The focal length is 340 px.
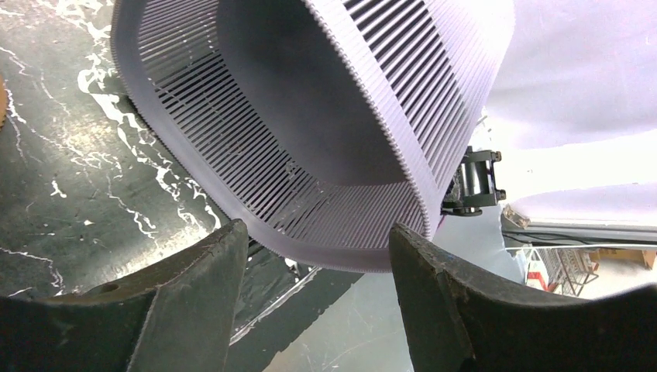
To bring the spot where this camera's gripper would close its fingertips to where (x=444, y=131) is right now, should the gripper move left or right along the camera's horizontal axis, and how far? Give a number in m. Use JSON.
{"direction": "right", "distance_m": 0.076}

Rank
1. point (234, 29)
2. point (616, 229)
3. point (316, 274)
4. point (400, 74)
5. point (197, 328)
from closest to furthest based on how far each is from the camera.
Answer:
point (197, 328), point (400, 74), point (234, 29), point (316, 274), point (616, 229)

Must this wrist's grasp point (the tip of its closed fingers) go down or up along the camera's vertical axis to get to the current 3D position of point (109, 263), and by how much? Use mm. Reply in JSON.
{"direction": "down", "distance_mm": 47}

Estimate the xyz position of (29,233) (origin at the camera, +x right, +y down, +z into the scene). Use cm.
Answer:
(-23.3, 3.5, 26.2)

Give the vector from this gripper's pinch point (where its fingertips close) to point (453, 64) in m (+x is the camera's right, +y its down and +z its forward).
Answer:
(0.089, -0.100, 0.070)

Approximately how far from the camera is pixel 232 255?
12.7 centimetres

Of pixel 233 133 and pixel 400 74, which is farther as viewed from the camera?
pixel 233 133

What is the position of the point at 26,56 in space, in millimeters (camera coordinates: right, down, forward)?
(-239, -108, 267)

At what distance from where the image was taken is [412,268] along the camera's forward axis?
115 mm

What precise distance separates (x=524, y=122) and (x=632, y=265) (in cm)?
295.3

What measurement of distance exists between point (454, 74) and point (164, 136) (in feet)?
0.866

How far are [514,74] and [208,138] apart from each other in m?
0.553

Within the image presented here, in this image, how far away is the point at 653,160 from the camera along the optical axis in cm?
34.0

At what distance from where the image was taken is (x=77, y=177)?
0.282 meters

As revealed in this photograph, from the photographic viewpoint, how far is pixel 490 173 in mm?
394

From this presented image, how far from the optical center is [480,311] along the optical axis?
67 mm

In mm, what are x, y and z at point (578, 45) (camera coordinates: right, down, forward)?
(400, -225, 516)

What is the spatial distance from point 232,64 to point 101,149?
0.157 meters

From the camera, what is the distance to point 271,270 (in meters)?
0.388

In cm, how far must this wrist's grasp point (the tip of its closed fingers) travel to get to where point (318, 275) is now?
28.9

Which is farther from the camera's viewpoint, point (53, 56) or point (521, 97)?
point (521, 97)

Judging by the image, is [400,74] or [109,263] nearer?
[400,74]

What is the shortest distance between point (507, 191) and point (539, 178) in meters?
0.036

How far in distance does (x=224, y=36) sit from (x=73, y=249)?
24.7cm

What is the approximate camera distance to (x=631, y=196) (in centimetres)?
56.8

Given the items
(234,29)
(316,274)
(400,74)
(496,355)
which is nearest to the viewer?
(496,355)

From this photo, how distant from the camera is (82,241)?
28.3 cm
